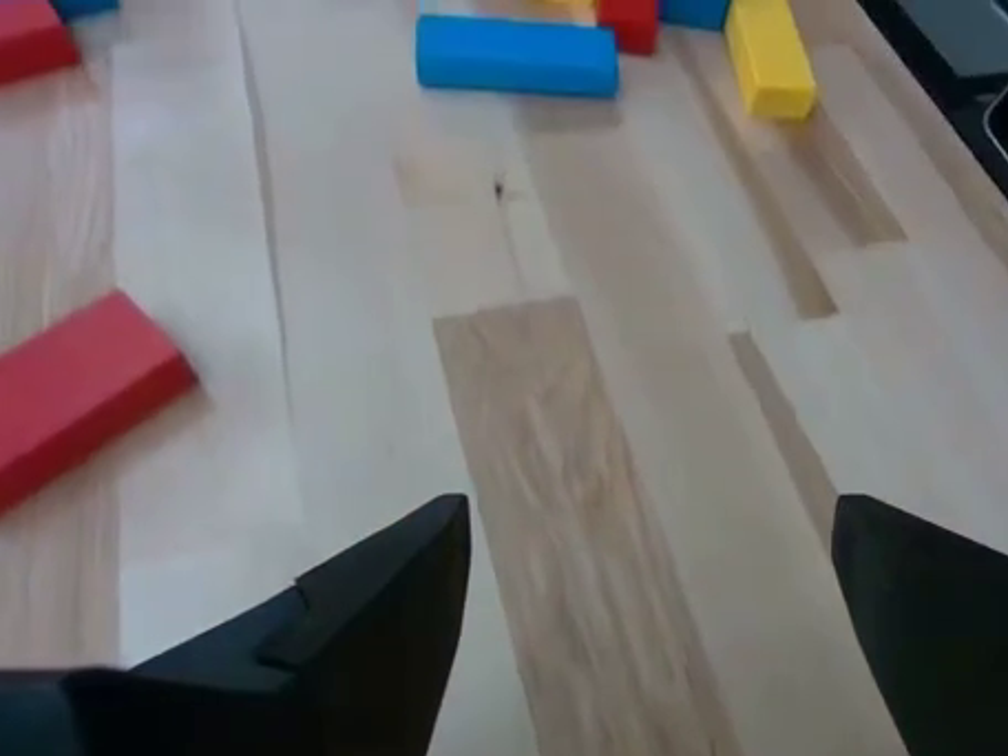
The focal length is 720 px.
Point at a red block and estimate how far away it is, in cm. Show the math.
Position in the image: (5, 427)
Edge pixels: (7, 353), (78, 462)
Size in the image = √((78 − 7)² + (462 − 353)²) = 130 px
Actual size ≈ 3.3 cm
Distance = focal length × actual size / size in the image = 720 × 3.3 / 130 = 18.3 cm
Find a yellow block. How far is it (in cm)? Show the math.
Position in the image: (768, 56)
Edge pixels: (734, 69), (804, 49)
Size in the image = √((804 − 734)² + (69 − 49)²) = 73 px
Actual size ≈ 2.8 cm
Distance = focal length × actual size / size in the image = 720 × 2.8 / 73 = 27.6 cm
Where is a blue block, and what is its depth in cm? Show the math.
Position in the image: (483, 54)
Edge pixels: (417, 50), (618, 62)
Size in the image = √((618 − 417)² + (62 − 50)²) = 201 px
Actual size ≈ 7.4 cm
Distance = focal length × actual size / size in the image = 720 × 7.4 / 201 = 26.5 cm
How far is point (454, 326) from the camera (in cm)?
21.9
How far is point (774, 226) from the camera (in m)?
0.26
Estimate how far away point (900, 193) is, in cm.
27.5
